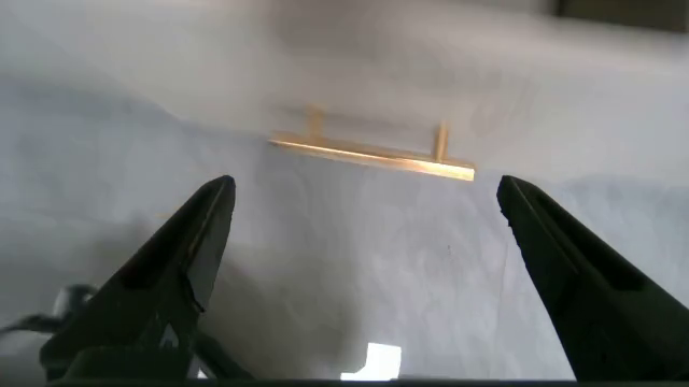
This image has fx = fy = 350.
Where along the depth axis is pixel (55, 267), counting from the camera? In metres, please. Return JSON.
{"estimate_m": 0.68}

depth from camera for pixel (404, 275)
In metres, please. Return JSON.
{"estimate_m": 0.66}

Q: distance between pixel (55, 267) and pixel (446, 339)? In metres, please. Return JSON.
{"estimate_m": 0.77}

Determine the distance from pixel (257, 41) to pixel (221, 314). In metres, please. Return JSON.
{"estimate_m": 0.58}

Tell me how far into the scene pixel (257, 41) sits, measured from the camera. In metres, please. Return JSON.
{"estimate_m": 0.24}

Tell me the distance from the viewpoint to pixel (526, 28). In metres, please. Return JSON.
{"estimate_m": 0.18}

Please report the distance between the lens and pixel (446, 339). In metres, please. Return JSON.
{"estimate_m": 0.66}

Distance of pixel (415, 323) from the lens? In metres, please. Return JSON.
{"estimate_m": 0.66}

